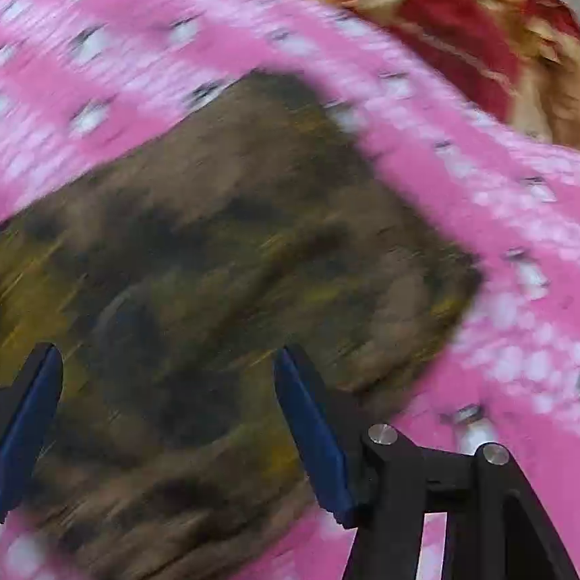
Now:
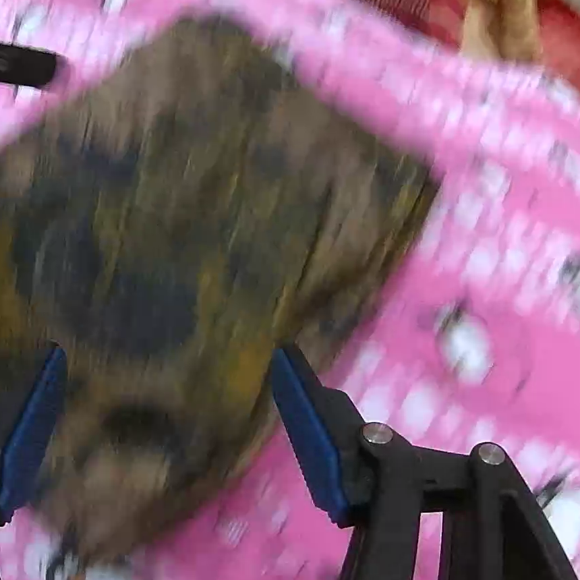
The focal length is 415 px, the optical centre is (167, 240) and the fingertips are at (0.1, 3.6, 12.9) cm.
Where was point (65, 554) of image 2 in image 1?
out of view
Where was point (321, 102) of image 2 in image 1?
[379, 179]
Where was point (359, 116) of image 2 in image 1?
[414, 198]
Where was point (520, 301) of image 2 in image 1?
[539, 401]
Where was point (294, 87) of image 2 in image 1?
[358, 164]
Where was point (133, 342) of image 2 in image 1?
[183, 423]
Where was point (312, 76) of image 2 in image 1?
[373, 147]
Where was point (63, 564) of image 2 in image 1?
out of view
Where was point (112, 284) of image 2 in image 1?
[166, 362]
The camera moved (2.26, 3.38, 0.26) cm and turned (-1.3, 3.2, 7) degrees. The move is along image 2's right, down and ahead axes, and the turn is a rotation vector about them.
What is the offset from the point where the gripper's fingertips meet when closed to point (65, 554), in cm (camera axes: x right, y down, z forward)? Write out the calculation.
Same point in image 1: out of view, so can't triangulate
Depth: about 12.5 cm
Right of the camera: about -4.0 cm
Down from the camera: about 12.3 cm
From the fingertips = (right, down, depth) - fingertips = (-4.0, 12.3, 12.5) - (0.1, 3.6, 12.9) = (-4.1, 8.7, -0.4) cm
Between the fingers? no
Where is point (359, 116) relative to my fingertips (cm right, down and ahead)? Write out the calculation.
Same point in image 1: (414, 198)
Lens distortion: too large to triangulate
Depth: about 25.9 cm
Right of the camera: about 13.5 cm
Down from the camera: about -8.7 cm
From the fingertips = (right, down, depth) - fingertips = (13.5, -8.7, 25.9) - (0.1, 3.6, 12.9) = (13.4, -12.3, 13.0) cm
Between the fingers? no
